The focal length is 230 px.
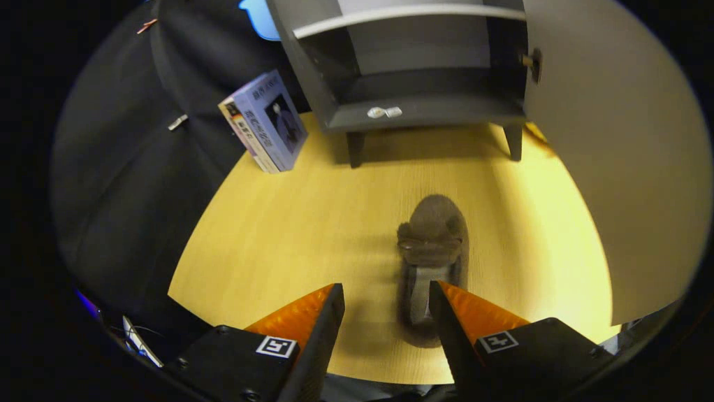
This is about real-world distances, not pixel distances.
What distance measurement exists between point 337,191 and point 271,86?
1.074 feet

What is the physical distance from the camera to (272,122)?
0.468 m

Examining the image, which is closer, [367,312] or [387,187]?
[367,312]

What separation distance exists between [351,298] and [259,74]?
2.642 feet

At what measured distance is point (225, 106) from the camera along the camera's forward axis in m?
0.389

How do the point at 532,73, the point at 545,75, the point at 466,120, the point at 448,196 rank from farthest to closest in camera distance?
the point at 448,196
the point at 466,120
the point at 532,73
the point at 545,75

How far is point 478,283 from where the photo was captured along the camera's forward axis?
261 millimetres

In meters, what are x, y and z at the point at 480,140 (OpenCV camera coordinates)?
(0.267, -0.153, 0.433)

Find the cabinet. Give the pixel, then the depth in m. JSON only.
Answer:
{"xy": [415, 56], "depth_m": 0.457}

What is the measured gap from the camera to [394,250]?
13.26 inches

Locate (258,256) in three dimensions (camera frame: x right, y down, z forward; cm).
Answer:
(-19.5, 12.5, 40.7)

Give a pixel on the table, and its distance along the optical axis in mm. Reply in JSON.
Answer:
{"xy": [281, 224], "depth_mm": 443}

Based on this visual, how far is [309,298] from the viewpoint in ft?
0.408

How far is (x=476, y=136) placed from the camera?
1.457 feet

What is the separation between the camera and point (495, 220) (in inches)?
12.21

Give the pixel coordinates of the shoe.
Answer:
(432, 259)

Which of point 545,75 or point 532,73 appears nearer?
point 545,75

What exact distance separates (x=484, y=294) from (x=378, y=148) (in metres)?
0.405

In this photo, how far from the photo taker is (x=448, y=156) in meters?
0.431

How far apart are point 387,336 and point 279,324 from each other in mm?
223
